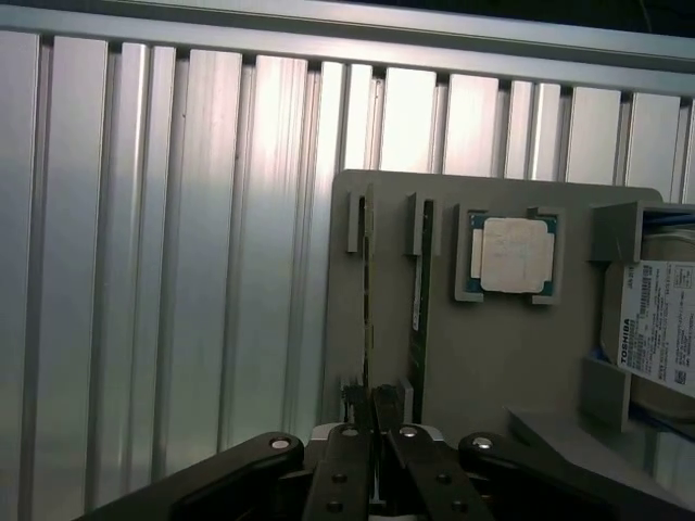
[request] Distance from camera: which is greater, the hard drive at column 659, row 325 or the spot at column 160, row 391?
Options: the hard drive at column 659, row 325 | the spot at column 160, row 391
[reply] the spot at column 160, row 391
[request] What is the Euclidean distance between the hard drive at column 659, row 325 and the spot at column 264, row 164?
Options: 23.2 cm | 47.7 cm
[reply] 23.2 cm
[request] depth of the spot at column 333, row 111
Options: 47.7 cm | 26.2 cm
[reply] 26.2 cm
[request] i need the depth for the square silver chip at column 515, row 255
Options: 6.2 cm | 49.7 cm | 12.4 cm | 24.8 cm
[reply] 24.8 cm
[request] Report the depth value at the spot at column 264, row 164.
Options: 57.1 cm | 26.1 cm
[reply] 26.1 cm
